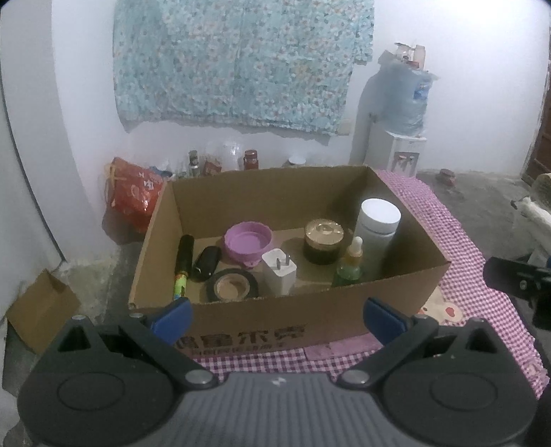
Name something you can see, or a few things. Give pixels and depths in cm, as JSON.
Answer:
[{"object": "cardboard box", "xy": [311, 326], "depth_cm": 24.9}, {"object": "small dropper bottle", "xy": [352, 264], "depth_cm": 29.3}]

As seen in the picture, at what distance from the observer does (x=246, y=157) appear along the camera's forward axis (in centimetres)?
143.2

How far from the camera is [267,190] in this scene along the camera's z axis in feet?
1.322

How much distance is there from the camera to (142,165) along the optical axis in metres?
1.410

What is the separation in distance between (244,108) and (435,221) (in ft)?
3.855

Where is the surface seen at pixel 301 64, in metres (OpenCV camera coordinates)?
(0.136, -0.856, 1.229)

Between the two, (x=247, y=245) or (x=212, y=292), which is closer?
(x=212, y=292)

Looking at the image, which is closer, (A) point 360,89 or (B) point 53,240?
(B) point 53,240

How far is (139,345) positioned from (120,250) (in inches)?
49.51

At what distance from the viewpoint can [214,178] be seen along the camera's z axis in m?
0.380

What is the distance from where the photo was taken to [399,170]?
1.433 m

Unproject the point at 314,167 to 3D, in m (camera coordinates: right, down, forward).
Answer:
(0.058, -0.085, 0.393)

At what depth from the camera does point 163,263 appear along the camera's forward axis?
30.6 cm

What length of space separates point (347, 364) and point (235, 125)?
1372 millimetres

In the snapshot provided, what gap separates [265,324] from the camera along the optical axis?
0.773 feet

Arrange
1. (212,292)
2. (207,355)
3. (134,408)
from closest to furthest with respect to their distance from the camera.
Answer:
(134,408)
(207,355)
(212,292)

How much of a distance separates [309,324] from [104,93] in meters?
1.356

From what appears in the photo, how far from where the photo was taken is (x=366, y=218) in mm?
304
